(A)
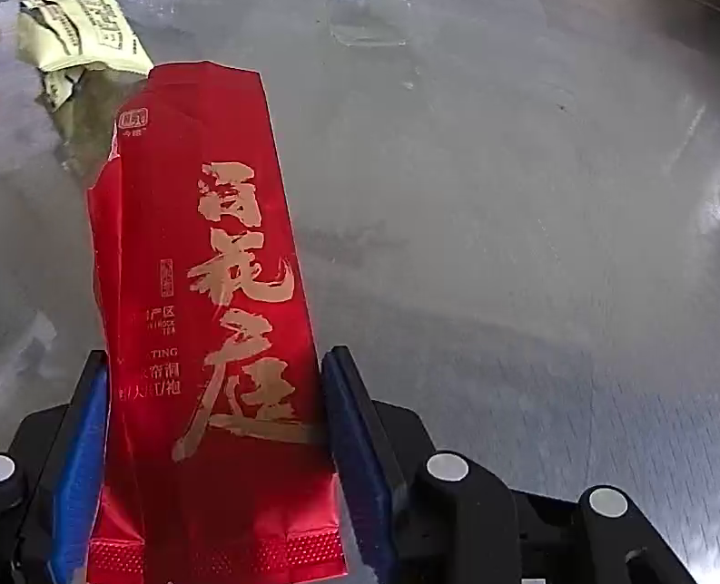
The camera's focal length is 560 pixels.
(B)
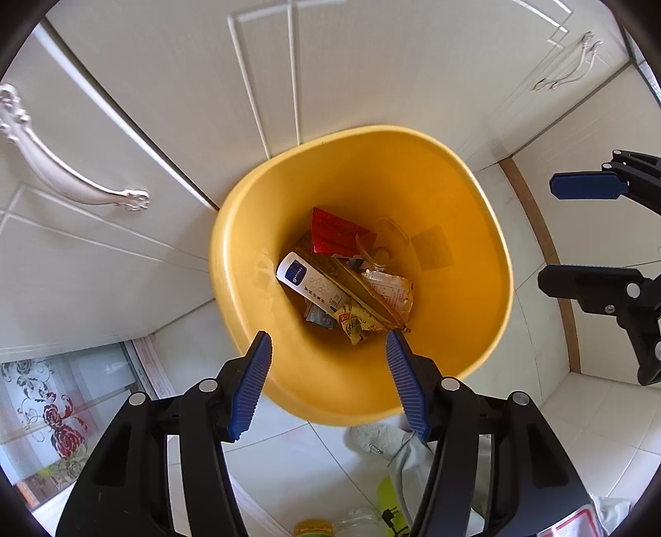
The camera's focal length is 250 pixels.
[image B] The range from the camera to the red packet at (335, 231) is 313 millimeters.
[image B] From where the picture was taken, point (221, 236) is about 164 millimeters away.
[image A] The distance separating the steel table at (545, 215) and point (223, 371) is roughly 161 millimeters.
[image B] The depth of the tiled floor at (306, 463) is 600 millimeters.
